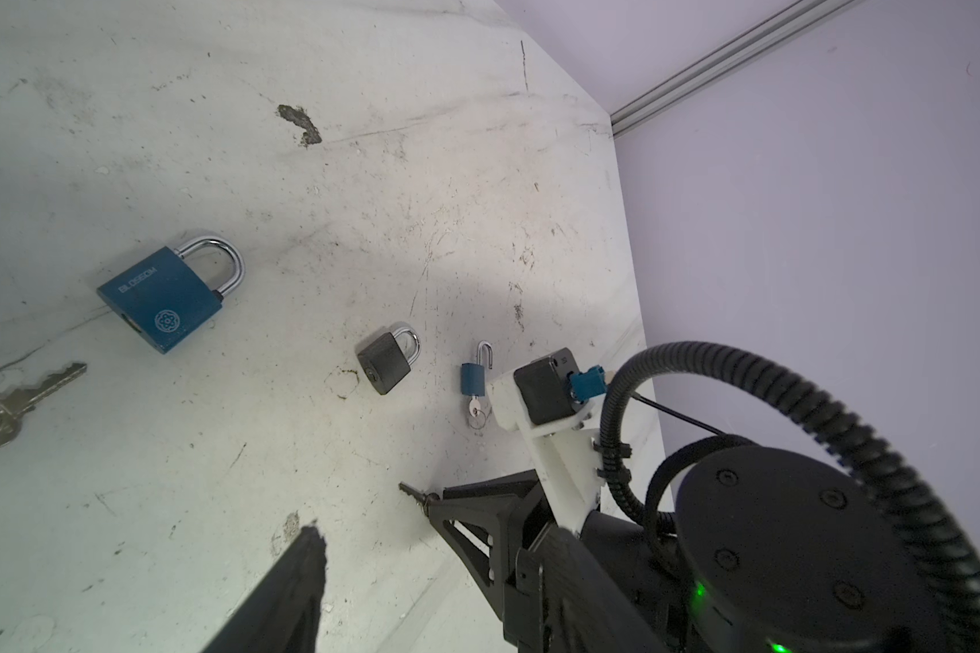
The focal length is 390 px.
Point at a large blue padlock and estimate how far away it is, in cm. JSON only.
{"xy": [168, 301], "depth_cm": 18.6}
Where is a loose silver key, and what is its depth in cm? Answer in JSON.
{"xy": [7, 402], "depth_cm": 15.6}
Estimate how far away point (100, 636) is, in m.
0.16
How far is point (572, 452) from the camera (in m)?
0.21
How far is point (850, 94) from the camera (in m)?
0.52
